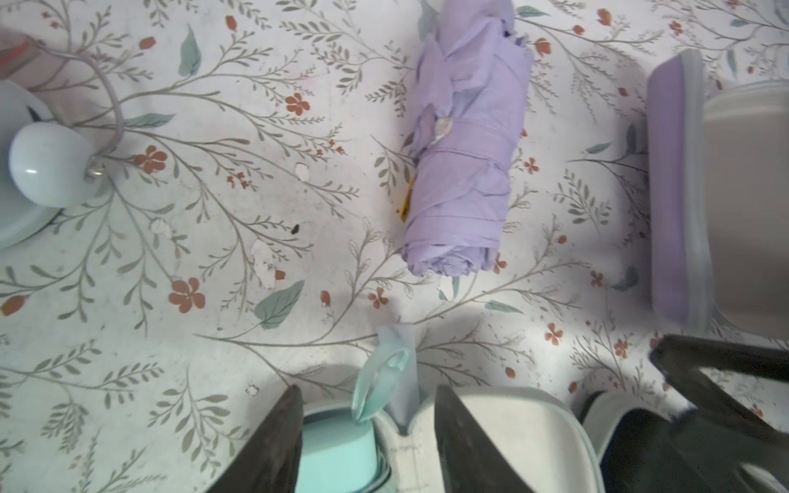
<question>Sideways adjustment for the lilac umbrella at (475, 62)?</question>
<answer>right by 5 cm</answer>
<question>Tell me the along-axis distance from the gripper's tips to the lilac umbrella at (475, 62).</question>
<answer>11 cm</answer>
<question>Say whether I should move up or down, in my camera's view, to point at the lilac umbrella at (475, 62).</question>
<answer>up</answer>
